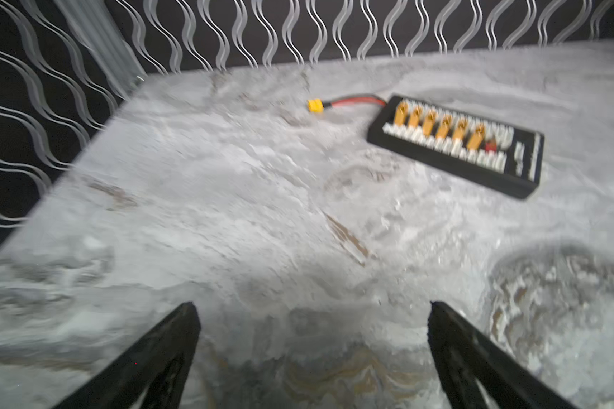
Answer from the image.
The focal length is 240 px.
(1) How far apart are the jaw tips and the black-and-yellow battery board at x=456, y=143?
Solution: 19.8 centimetres
